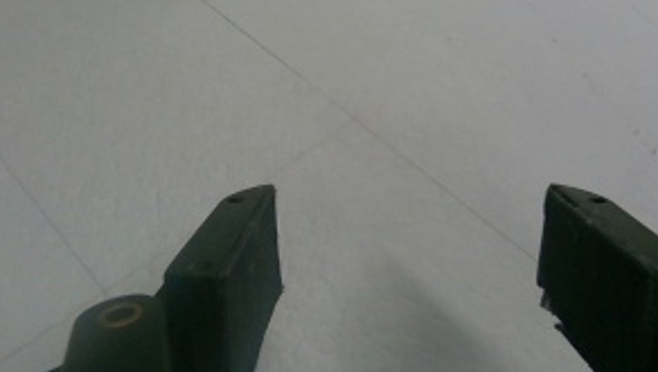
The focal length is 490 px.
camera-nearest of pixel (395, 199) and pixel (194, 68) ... pixel (395, 199)
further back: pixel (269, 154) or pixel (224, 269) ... pixel (269, 154)
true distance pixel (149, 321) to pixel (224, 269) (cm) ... 1
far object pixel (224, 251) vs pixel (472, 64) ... pixel (472, 64)
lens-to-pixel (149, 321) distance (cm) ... 7
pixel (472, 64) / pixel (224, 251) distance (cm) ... 15
